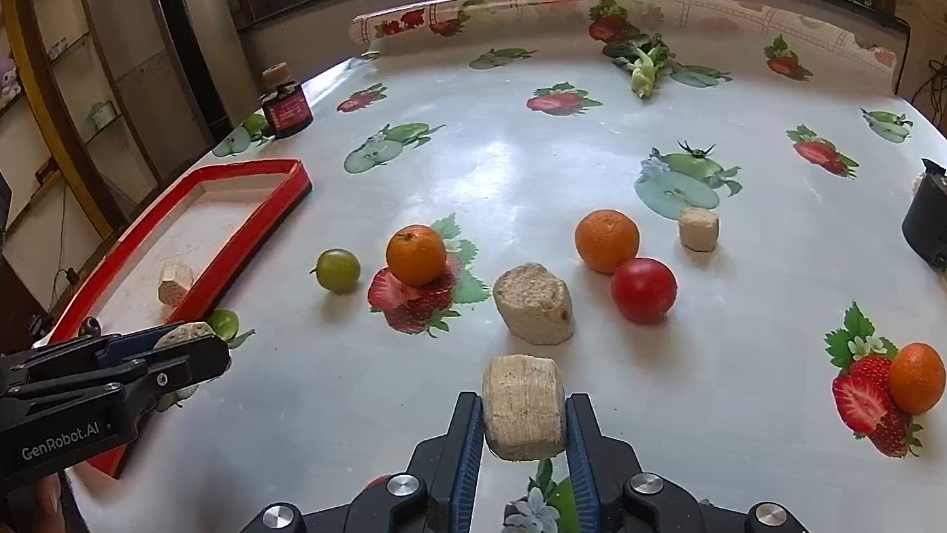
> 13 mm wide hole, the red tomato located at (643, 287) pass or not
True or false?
False
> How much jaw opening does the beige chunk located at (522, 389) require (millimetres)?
Approx. 22 mm
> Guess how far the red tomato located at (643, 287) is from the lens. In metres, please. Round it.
Approx. 0.19 m
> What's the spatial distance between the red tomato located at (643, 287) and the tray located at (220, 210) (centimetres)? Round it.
Approx. 40 cm
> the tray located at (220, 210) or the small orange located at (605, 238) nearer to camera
The small orange
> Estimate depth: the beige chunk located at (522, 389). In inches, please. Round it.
Approx. 5 in
